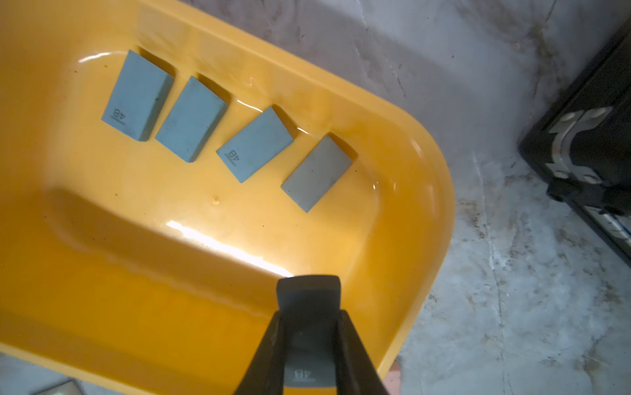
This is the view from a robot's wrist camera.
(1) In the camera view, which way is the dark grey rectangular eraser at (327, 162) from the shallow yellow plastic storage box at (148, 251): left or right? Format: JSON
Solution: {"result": "right"}
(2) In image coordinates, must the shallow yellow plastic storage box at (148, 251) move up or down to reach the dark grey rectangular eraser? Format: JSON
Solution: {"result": "up"}
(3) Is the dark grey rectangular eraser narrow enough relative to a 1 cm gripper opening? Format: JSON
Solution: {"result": false}
